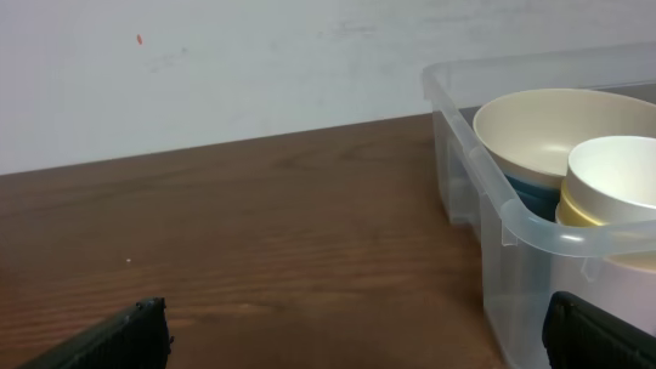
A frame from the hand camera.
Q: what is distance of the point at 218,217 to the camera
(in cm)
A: 45.1 cm
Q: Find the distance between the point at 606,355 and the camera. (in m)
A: 0.071 m
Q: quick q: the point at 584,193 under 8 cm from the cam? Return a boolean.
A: False
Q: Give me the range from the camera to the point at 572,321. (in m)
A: 0.081 m
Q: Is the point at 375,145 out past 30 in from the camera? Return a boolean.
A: False
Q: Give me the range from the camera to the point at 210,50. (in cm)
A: 55.4 cm
